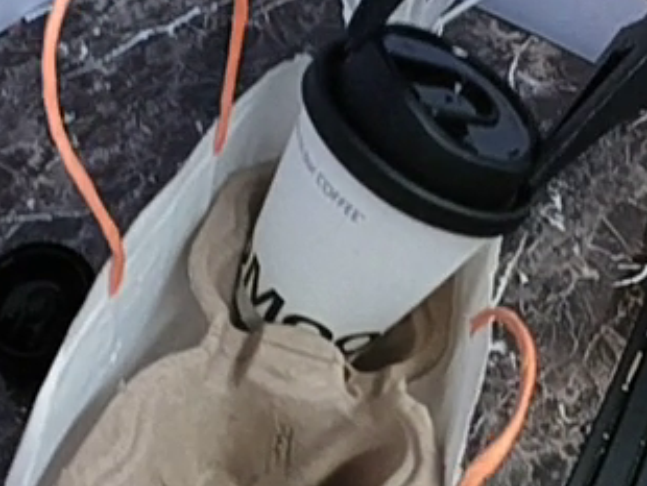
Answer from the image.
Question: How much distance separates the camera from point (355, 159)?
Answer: 20.3 cm

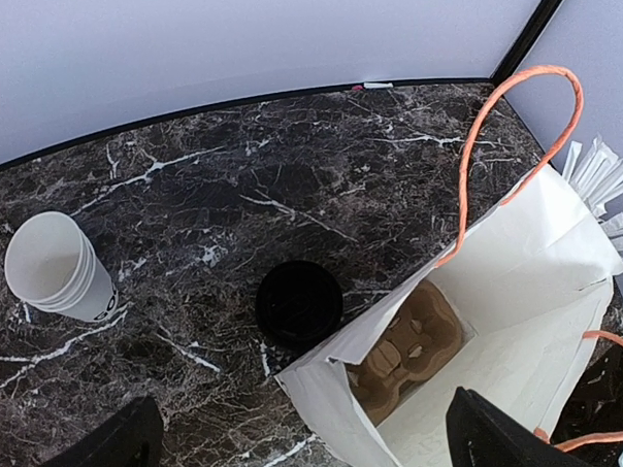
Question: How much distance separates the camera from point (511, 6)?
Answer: 55.3 cm

